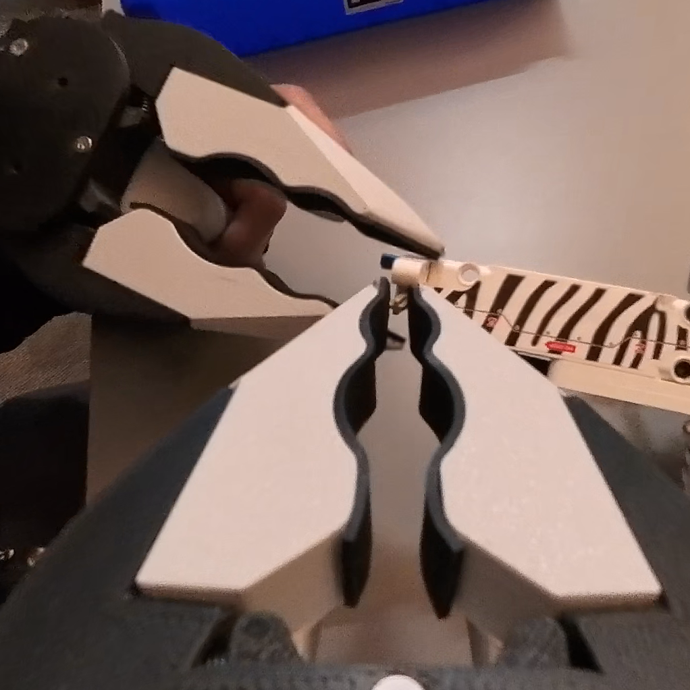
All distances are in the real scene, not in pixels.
Q1. Determine the distance from the point at (311, 428) to the point at (202, 553). Tell me briefly.
A1. approx 0.025 meters

Q2. From the camera, how far is the point at (318, 50)? Answer in a sentence.
A2. I'd estimate 0.366 meters.

Q3. Which is nearer to the camera, would you say: the point at (202, 553) or the point at (264, 379)? Answer in a sentence.
A3. It's the point at (202, 553).

